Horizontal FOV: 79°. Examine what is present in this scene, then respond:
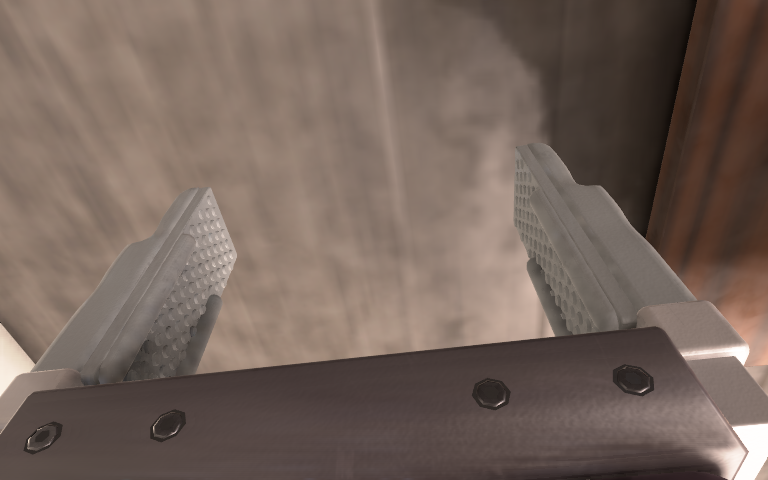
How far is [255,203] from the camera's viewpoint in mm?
432

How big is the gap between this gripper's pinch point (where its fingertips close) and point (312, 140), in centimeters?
26.1

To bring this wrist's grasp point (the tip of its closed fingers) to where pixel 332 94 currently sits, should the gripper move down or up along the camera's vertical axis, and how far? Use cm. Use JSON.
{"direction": "up", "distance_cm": 10.5}

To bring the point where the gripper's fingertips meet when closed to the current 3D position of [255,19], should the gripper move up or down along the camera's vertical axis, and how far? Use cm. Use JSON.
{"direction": "up", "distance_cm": 15.0}

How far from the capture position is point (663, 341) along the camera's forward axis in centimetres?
6.3

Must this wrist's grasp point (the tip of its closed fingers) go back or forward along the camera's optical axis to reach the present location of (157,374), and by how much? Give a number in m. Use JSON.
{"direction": "back", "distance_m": 0.046}

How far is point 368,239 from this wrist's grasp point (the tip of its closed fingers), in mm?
303

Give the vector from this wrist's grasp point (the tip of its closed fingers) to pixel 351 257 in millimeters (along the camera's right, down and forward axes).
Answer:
(-27, 29, 315)

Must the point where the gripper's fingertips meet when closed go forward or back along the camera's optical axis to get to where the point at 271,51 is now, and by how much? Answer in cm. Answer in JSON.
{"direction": "forward", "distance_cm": 20.3}

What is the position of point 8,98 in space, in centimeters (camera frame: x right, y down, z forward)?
(-30.0, -11.3, 37.5)

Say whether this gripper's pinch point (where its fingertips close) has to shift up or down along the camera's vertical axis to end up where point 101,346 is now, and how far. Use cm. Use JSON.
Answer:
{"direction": "down", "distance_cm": 3.3}

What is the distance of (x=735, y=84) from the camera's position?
337 mm

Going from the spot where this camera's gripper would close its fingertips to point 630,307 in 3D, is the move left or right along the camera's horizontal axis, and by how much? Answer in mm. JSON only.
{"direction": "right", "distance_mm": 49}

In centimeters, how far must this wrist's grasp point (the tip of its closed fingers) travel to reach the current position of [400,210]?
28.6

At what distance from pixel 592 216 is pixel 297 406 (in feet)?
0.253

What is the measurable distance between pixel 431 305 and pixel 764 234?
0.308 meters

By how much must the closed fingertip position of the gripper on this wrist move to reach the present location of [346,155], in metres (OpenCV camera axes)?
(-0.027, -0.061, 0.252)

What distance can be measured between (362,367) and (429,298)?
439 mm

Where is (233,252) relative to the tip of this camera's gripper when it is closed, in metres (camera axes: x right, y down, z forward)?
(-0.045, 0.016, 0.005)

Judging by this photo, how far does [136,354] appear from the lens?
0.317 feet
